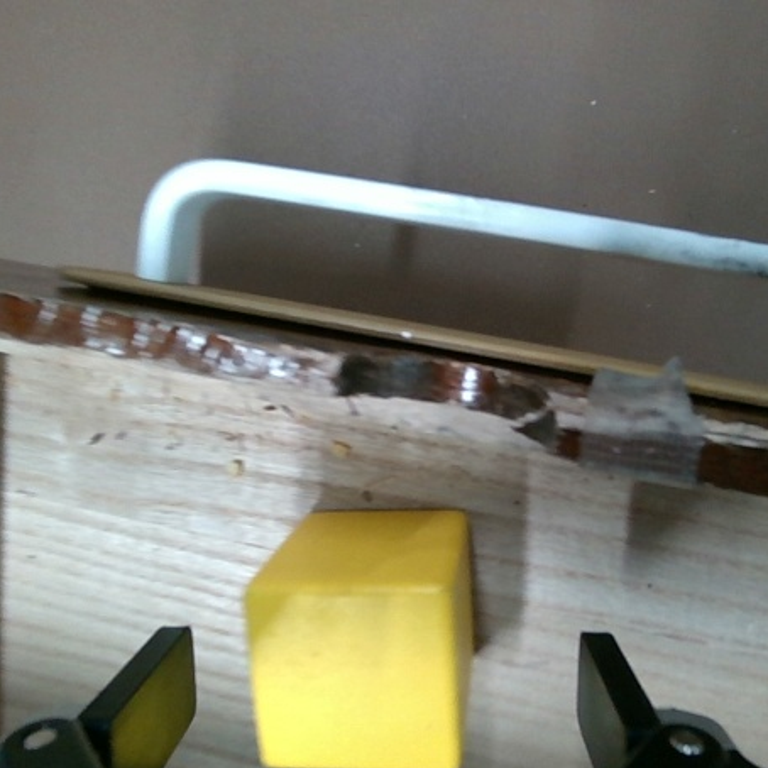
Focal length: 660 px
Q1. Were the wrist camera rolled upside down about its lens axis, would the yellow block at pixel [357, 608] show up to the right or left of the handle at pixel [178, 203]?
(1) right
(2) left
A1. 2

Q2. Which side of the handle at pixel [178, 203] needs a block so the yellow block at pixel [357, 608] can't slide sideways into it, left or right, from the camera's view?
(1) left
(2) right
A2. 2

